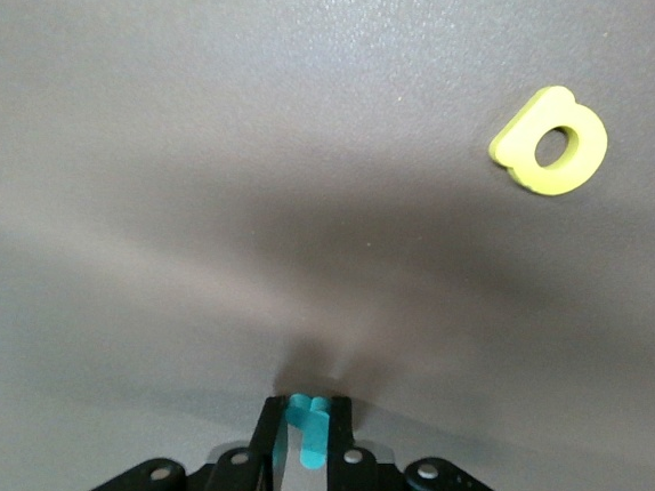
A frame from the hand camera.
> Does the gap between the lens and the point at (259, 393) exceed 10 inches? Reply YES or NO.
NO.
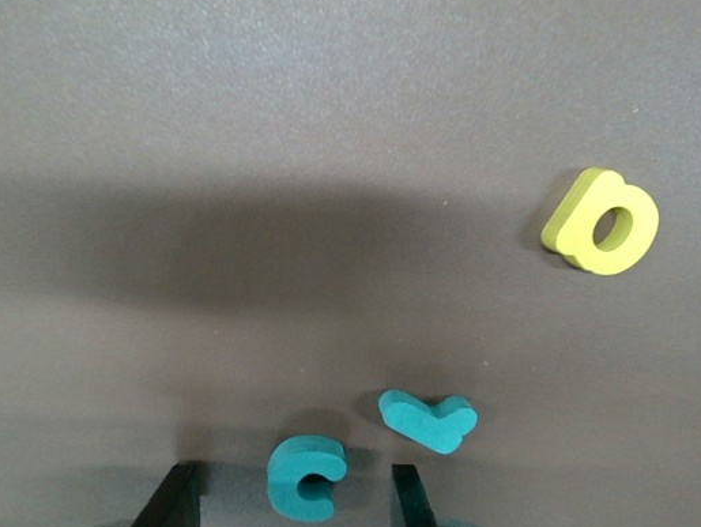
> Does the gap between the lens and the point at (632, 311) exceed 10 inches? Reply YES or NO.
NO.
